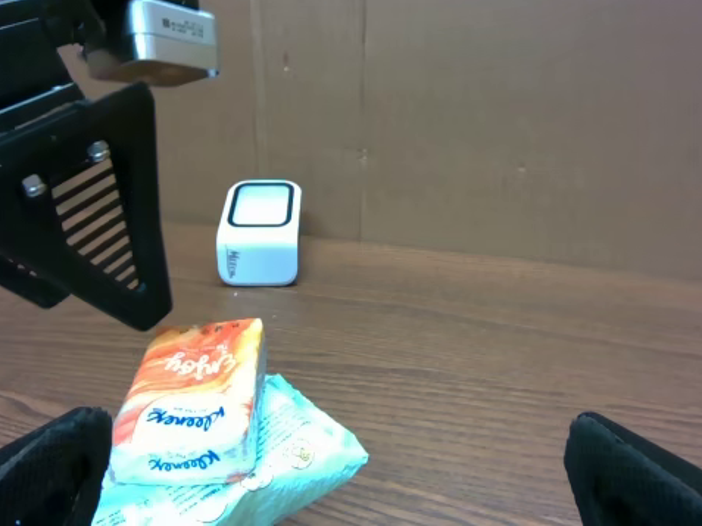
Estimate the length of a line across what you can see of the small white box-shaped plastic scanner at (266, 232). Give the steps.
True size ≈ 8.7 cm
Opposite edges: (218, 232), (298, 232)
Size in the image = 298 − 218 = 80 px
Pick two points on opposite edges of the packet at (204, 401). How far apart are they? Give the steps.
True size ≈ 5.1 cm
Opposite edges: (128, 394), (255, 407)
Size in the image = √((255 − 128)² + (407 − 394)²) = 128 px
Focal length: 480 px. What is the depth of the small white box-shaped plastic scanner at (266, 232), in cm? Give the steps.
Distance from the camera = focal length × true size / size in the image = 480 × 8.7 / 80 = 52.2 cm
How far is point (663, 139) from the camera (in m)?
0.509
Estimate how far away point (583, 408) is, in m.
0.359
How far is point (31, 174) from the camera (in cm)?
12.8
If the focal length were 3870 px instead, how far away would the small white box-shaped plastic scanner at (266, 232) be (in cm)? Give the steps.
Distance from the camera = focal length × true size / size in the image = 3870 × 8.7 / 80 = 420.9 cm
